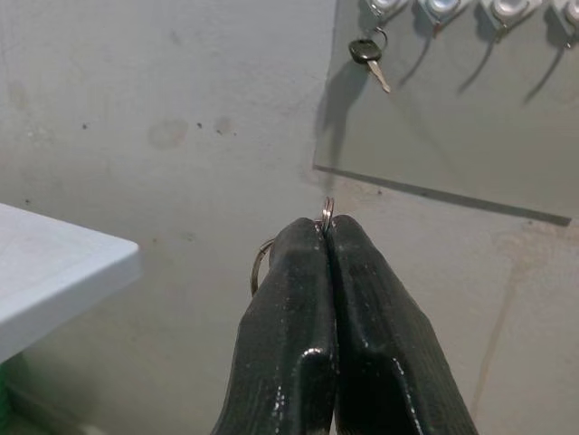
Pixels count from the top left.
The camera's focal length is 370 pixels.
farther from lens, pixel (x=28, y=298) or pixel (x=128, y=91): pixel (x=128, y=91)
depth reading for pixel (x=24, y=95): 65 centimeters
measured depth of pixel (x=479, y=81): 37 centimeters
